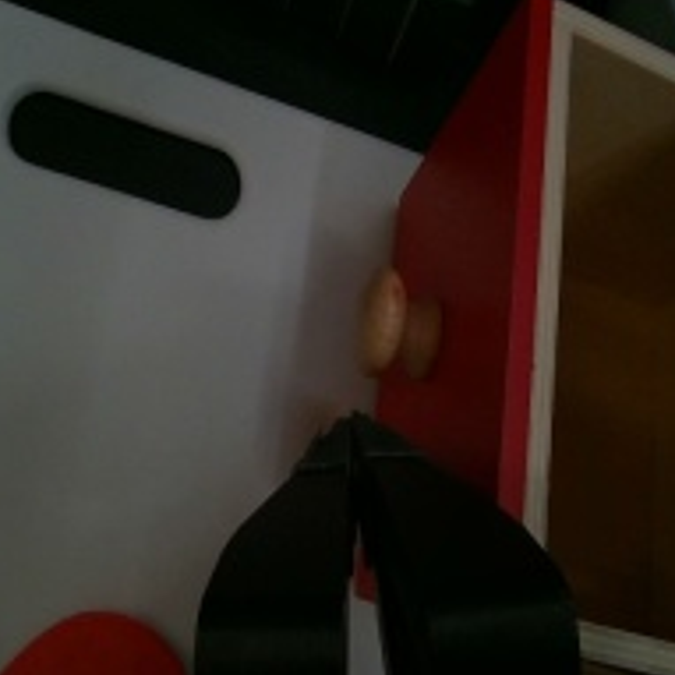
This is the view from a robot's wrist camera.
Question: How far does the camera sit from the spot at pixel 563,475?
Answer: About 22.8 cm.

Question: Which of the spot at pixel 227,54 and the spot at pixel 302,517 is at the front, depth-wise?
Answer: I'd say the spot at pixel 302,517.

Question: How far off is the spot at pixel 337,517 from whoever took this picture?
Answer: Close to 9.3 cm.

Question: I'm trying to figure out if the spot at pixel 302,33 or the spot at pixel 390,468 is closer to the camera. Which?
Answer: The spot at pixel 390,468 is closer.

